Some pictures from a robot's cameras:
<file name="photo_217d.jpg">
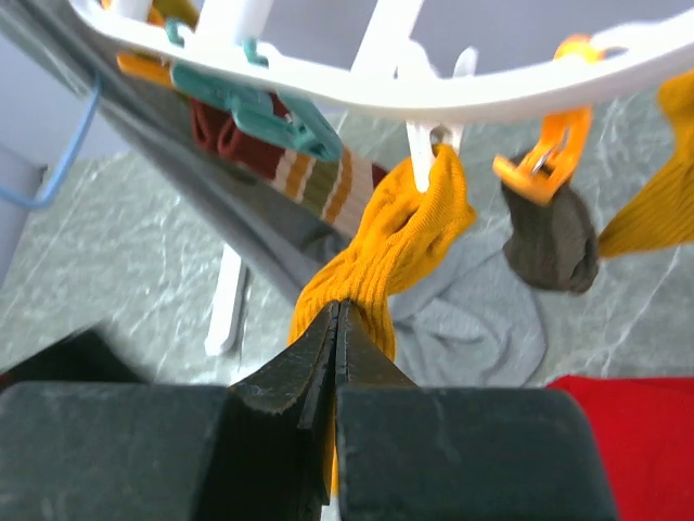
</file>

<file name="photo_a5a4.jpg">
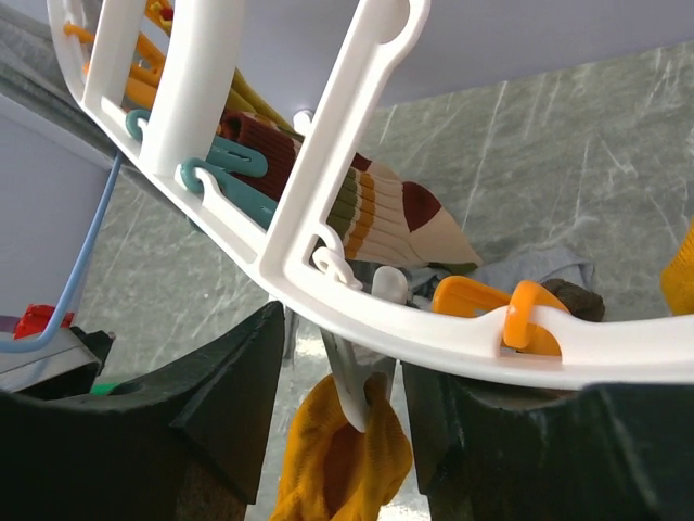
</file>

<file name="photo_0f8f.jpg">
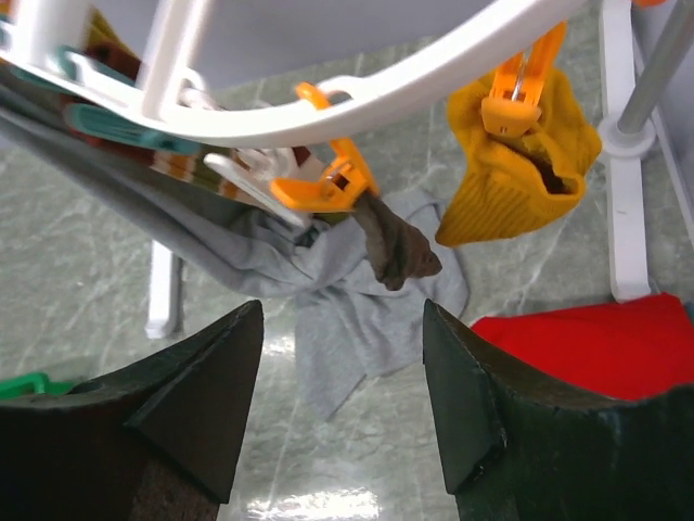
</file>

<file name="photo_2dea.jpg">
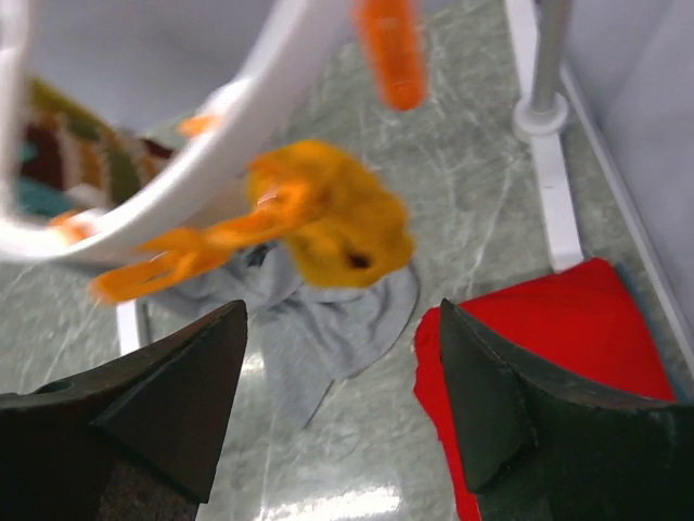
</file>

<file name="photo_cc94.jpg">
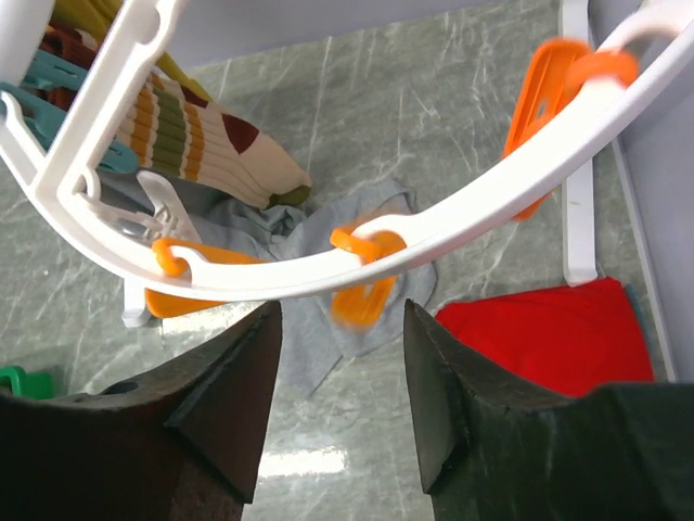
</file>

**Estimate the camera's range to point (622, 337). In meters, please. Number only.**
0.425

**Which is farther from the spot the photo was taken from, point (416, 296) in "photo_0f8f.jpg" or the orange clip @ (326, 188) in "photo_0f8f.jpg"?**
point (416, 296) in "photo_0f8f.jpg"

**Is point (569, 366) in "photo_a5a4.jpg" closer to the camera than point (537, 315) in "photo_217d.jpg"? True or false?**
True.

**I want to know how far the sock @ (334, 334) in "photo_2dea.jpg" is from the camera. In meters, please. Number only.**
0.498

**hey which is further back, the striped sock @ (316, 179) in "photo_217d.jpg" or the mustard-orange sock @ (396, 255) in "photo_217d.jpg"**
striped sock

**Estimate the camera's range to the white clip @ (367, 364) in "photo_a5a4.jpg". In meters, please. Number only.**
0.119

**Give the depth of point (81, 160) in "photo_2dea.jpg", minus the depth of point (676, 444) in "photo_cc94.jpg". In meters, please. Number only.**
0.288

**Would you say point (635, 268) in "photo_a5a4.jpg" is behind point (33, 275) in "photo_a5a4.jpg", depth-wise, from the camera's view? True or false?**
False.

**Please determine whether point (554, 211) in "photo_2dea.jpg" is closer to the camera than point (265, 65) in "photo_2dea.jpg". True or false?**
False.

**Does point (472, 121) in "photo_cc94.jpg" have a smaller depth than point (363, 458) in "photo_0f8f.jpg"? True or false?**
False.

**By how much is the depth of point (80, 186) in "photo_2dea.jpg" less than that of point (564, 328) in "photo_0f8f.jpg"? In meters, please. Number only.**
0.088

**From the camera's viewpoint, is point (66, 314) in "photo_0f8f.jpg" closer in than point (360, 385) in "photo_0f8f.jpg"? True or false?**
False.

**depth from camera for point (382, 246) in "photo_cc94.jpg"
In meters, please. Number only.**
0.098

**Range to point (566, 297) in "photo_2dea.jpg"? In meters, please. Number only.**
0.407

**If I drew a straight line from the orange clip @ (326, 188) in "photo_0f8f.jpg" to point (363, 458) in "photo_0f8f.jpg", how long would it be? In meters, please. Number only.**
0.390

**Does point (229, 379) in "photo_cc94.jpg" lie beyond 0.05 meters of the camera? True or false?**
True.

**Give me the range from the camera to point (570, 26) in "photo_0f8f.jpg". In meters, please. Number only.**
0.533

